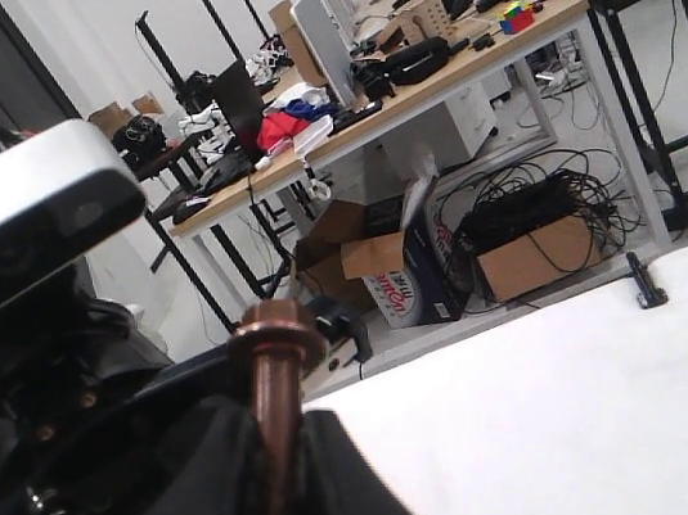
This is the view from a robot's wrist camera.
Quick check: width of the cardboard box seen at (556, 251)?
~15.5 centimeters

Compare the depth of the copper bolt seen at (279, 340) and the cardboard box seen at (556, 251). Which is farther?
the cardboard box

